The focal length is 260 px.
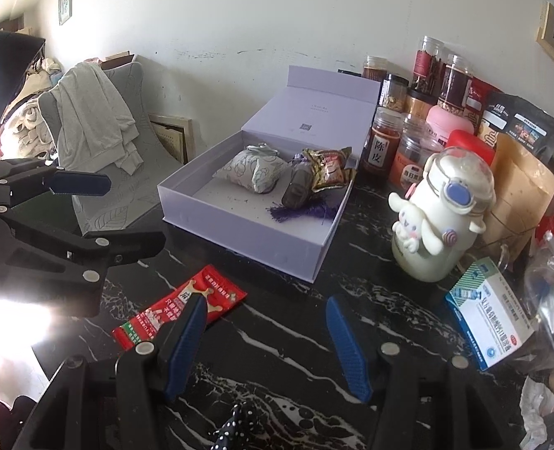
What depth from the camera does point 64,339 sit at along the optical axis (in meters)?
0.187

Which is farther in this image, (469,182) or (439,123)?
(439,123)

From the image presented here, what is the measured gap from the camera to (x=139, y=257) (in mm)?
128

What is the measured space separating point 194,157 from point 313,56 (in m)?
0.661

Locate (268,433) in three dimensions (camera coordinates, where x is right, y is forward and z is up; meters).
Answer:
(-0.005, 0.161, -0.175)

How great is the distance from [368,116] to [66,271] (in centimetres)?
54.8

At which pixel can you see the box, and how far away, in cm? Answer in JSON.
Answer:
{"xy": [243, 234], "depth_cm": 28.6}

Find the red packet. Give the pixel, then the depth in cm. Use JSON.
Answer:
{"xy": [222, 300], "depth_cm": 25.2}

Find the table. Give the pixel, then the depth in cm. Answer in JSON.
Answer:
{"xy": [280, 358], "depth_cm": 21.6}

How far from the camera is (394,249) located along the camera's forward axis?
0.306m

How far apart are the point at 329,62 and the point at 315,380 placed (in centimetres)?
68.4

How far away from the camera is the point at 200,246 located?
0.313m

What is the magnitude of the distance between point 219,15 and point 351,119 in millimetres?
580

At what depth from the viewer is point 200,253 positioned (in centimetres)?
30.3

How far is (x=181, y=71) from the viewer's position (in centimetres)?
79.7

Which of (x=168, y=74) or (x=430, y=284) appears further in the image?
(x=168, y=74)

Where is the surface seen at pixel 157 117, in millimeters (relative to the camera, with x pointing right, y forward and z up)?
(-528, 977, 487)

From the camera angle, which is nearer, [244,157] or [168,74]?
[244,157]

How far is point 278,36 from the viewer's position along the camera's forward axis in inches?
22.65

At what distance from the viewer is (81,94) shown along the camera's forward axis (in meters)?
0.603
